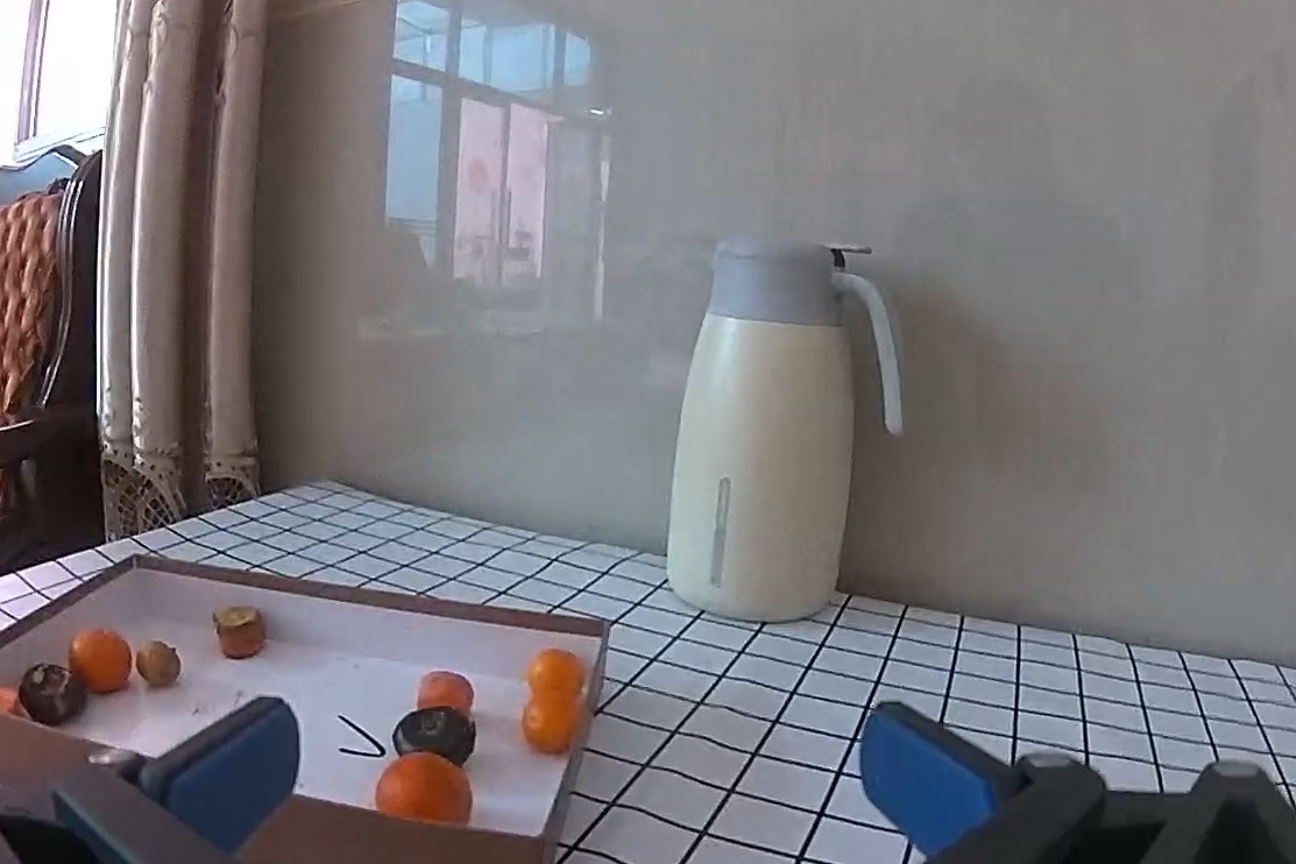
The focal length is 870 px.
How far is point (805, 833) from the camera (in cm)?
38.9
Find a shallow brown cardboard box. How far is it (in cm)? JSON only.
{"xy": [418, 856], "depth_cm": 31.8}
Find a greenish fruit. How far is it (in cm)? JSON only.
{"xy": [156, 660], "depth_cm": 46.2}
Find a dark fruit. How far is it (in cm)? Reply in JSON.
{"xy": [433, 736], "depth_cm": 41.4}
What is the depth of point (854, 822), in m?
0.396
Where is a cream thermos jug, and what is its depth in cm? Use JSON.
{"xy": [765, 433], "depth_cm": 59.8}
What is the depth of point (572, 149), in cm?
74.9
